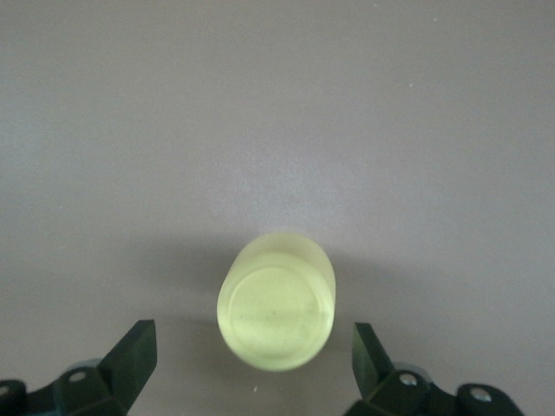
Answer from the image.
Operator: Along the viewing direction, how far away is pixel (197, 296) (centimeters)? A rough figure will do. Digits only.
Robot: 24
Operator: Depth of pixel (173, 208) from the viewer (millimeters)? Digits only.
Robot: 246
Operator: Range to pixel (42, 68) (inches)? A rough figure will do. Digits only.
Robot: 10
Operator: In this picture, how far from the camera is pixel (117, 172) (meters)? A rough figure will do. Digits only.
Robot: 0.25
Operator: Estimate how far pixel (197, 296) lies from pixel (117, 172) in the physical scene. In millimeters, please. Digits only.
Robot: 110
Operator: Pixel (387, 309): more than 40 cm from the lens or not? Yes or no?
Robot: no
